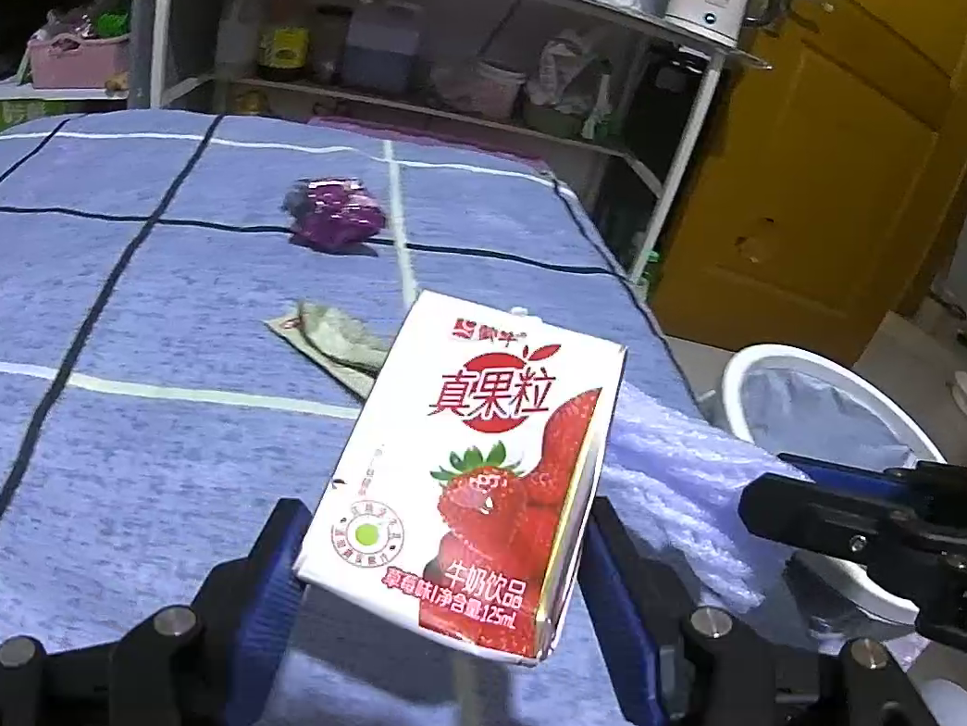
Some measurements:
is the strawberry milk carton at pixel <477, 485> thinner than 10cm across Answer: yes
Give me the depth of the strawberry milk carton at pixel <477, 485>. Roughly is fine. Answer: Its depth is about 0.11m.
